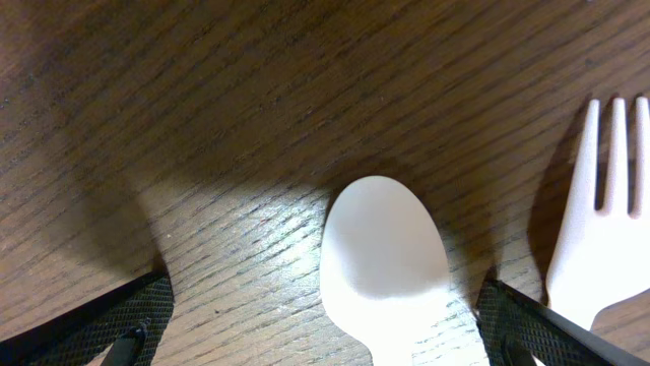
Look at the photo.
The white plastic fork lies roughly 7.3 cm from the fingertips.
